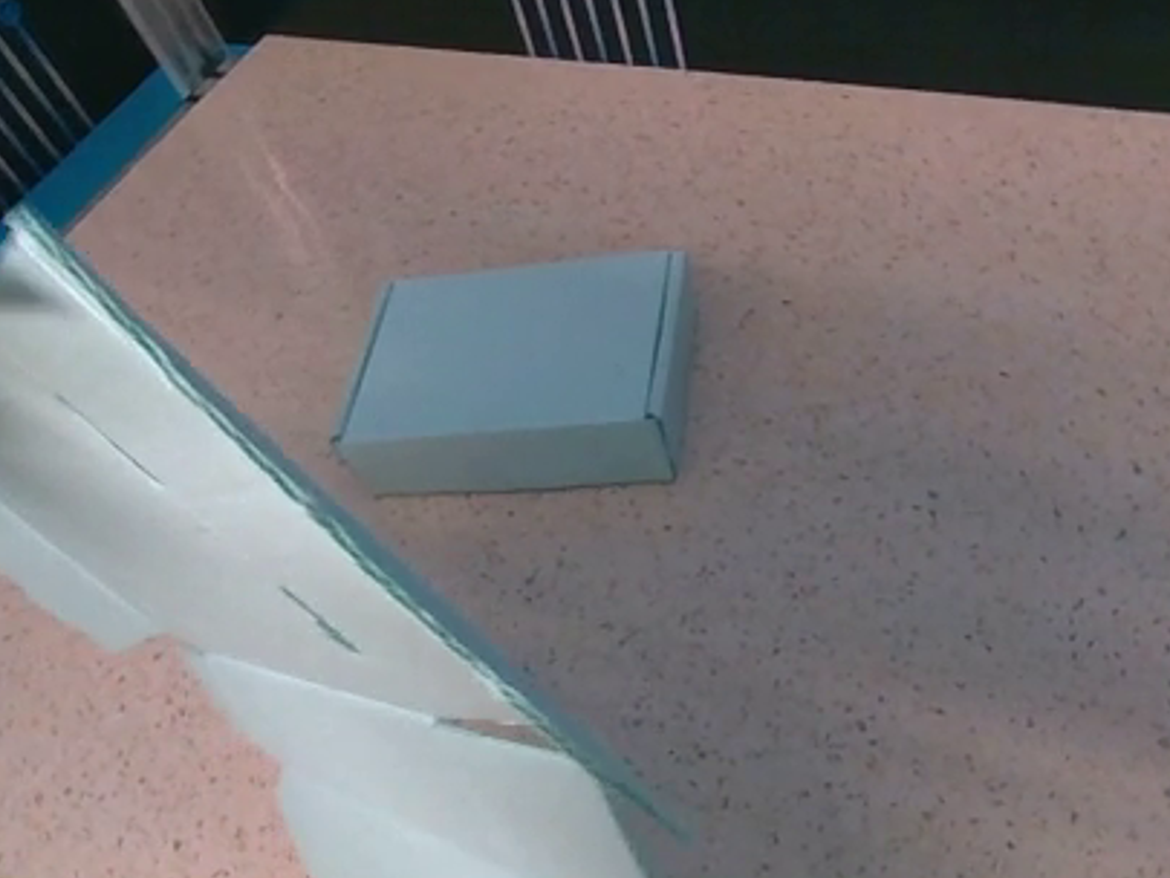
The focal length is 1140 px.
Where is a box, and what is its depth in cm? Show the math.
Pixel: (533, 376)
Opposite edges: (353, 386), (684, 364)
Apparent size = √((684 − 353)² + (386 − 364)²) = 332 px
Physical size ≈ 15.5 cm
Depth = focal length × physical size ÷ apparent size = 1140 × 15.5 ÷ 332 = 53.2 cm
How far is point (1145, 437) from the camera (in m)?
0.449
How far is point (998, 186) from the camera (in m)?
0.553
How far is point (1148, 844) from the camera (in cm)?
36.2
